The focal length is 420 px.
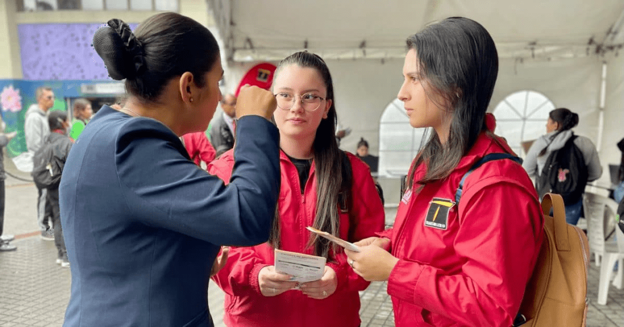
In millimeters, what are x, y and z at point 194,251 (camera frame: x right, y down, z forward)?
(-282, 211, 1021)

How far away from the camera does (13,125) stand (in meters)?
16.1

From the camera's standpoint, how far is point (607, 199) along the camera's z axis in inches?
179

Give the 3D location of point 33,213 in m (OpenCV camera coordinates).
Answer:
(-5.55, 1.00, 8.48)

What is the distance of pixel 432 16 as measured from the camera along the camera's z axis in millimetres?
6230

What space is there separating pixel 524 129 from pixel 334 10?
4.20m

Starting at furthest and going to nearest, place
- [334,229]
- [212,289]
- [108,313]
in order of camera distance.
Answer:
[212,289] → [334,229] → [108,313]

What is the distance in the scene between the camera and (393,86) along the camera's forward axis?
745 centimetres

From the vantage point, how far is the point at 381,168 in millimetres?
7891

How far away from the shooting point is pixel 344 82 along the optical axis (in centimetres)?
738

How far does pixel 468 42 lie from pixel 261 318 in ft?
3.99

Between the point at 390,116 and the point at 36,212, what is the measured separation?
7.20m

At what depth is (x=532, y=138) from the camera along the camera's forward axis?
7.75 meters

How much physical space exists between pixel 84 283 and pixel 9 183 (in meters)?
14.0

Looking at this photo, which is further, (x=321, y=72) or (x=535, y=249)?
(x=321, y=72)

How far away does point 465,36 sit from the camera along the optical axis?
1177 mm

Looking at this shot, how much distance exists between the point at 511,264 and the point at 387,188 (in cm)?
656

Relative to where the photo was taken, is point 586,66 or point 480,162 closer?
point 480,162

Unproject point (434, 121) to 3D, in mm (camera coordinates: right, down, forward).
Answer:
(376, -129, 1302)

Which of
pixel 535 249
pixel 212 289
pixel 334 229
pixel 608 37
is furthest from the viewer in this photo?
pixel 608 37

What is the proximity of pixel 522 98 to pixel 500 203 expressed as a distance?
737 centimetres

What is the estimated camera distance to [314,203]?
1.66 meters
